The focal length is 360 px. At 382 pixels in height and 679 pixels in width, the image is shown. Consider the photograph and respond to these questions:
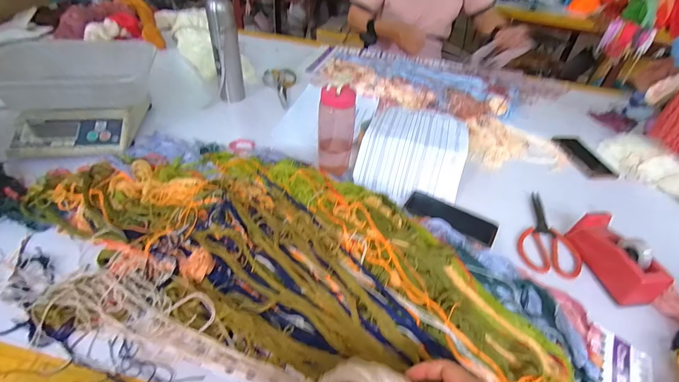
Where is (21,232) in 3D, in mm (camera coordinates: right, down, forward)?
(-484, 63, 559)

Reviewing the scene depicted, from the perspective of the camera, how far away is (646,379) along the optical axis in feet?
1.499

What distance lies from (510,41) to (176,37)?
1061mm

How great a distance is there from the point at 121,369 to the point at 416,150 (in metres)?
0.577

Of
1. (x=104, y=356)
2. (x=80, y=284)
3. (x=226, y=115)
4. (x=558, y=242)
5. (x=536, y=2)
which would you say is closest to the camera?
(x=104, y=356)

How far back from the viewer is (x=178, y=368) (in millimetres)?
430

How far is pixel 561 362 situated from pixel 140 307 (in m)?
0.551

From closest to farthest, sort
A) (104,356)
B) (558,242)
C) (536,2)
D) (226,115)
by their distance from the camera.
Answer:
(104,356) < (558,242) < (226,115) < (536,2)

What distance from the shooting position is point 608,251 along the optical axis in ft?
1.808

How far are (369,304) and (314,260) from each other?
9.9cm

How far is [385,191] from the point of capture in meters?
0.699

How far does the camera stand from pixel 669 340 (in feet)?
1.653

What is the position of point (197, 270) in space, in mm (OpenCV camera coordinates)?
(-195, 110, 498)

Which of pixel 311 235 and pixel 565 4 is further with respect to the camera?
pixel 565 4

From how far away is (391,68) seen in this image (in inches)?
43.99

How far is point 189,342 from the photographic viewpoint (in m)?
0.448

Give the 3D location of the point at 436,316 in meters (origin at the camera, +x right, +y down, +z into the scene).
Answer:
(0.127, 0.164, 0.457)

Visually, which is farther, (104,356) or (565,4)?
(565,4)

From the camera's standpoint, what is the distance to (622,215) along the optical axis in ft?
2.387

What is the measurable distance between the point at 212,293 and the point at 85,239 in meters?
0.250

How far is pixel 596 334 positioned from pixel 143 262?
25.22 inches

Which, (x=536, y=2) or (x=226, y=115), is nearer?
(x=226, y=115)

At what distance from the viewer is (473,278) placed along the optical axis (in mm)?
504
